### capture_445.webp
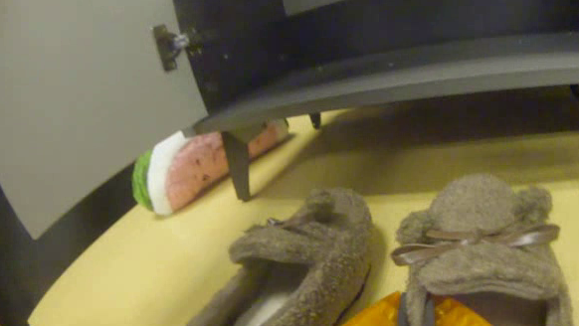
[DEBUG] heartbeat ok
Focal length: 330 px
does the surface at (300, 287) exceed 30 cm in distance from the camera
no
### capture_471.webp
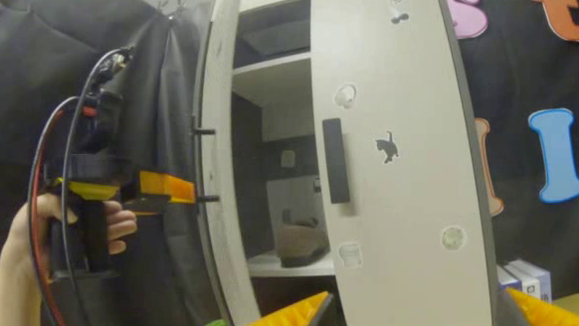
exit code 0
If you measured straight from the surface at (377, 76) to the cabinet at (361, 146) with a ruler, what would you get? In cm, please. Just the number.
13.9
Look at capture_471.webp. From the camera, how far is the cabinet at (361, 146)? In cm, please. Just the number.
49.2
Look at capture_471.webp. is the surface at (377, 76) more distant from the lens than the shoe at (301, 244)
no
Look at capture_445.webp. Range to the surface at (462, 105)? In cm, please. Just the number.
43.6
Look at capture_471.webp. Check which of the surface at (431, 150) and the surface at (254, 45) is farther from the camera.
surface at (254, 45)
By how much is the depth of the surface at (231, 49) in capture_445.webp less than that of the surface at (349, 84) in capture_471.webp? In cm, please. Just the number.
8.4
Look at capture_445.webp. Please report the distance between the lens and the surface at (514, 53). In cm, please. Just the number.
22.7
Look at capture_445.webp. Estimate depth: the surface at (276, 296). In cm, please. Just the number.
18.5
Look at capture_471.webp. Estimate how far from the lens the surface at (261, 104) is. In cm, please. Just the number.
91.9
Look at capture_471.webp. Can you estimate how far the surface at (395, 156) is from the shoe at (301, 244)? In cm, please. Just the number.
27.9
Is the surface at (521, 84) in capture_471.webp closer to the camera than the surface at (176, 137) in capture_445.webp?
no
